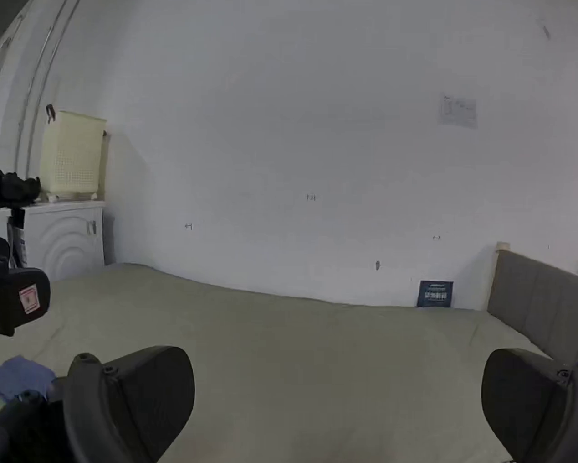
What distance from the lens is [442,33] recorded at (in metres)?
0.935

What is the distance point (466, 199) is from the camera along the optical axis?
1.017 m

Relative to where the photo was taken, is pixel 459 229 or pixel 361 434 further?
pixel 459 229

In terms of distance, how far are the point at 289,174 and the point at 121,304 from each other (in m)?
0.907

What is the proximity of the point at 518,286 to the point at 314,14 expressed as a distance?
163.6 cm

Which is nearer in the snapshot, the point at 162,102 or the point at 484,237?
the point at 484,237

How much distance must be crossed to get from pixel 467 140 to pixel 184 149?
1438 millimetres

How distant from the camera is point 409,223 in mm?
1088

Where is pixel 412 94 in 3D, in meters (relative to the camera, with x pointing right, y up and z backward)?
(0.562, 0.658, -1.019)

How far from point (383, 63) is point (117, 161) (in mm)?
1628

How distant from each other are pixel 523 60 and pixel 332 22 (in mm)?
1149

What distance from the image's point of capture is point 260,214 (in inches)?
48.19

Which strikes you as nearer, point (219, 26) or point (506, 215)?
point (506, 215)

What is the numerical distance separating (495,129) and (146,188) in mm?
1913

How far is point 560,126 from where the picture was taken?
2.690 ft

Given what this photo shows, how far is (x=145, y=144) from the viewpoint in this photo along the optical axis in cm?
133.7

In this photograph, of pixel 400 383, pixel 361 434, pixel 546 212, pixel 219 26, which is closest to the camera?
pixel 361 434

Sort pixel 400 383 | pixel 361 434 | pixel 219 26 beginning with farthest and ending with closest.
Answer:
pixel 219 26, pixel 400 383, pixel 361 434

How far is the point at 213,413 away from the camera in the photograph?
1.484 ft

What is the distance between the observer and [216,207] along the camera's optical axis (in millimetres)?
1269

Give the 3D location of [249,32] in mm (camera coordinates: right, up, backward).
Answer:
(-271, 1063, -1141)

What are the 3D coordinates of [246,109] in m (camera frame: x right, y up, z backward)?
(-0.231, 0.594, -1.188)

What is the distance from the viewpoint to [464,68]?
0.936 metres
